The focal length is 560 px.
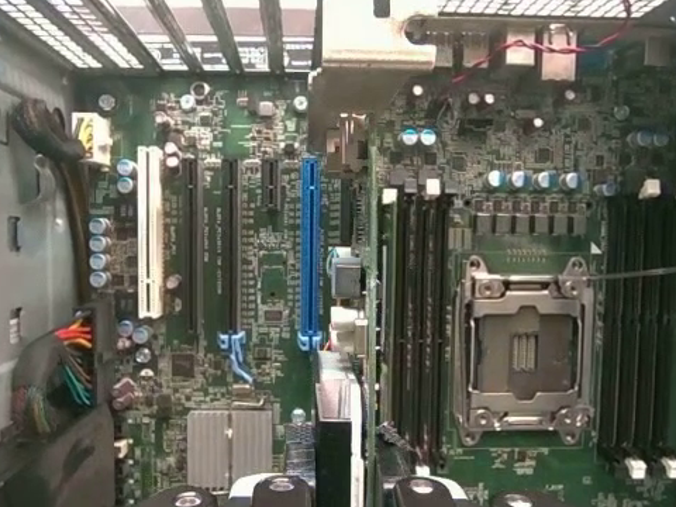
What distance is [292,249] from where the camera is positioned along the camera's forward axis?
292 mm

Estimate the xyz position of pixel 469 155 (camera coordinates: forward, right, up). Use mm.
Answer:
(297, 69, 52)

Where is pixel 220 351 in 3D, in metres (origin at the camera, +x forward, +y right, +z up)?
(0.290, -0.062, -0.052)

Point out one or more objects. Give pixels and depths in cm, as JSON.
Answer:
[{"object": "green motherboard", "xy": [269, 279], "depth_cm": 29.2}, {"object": "thin dark gpu", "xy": [338, 441], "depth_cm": 12.4}]

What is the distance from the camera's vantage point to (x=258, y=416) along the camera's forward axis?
290mm

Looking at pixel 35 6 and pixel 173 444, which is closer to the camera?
pixel 35 6

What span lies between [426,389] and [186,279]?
0.457 ft

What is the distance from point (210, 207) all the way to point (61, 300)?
8.7 cm

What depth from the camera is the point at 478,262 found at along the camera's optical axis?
0.298 meters

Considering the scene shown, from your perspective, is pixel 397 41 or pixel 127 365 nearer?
pixel 397 41

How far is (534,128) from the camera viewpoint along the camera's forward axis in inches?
11.58

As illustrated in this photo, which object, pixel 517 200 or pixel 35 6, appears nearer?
pixel 35 6

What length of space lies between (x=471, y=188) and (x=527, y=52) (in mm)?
70

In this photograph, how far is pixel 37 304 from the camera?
0.801ft

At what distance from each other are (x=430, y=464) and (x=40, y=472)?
19.1cm

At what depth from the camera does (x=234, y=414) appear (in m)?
0.289

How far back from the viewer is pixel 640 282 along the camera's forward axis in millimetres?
304

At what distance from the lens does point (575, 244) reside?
302mm
